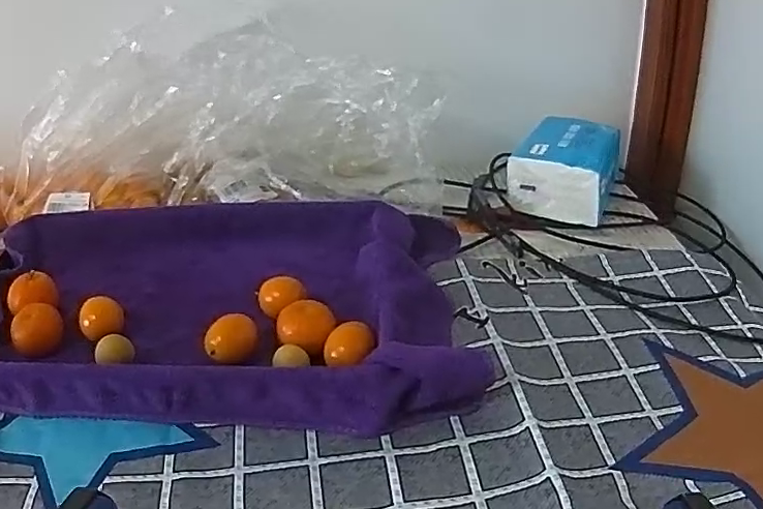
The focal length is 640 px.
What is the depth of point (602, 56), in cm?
65.6
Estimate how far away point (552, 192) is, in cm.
56.4
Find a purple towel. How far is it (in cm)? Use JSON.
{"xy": [178, 269], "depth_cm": 50.1}
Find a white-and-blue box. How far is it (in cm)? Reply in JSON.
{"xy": [562, 171], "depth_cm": 54.8}
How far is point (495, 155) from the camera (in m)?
0.708
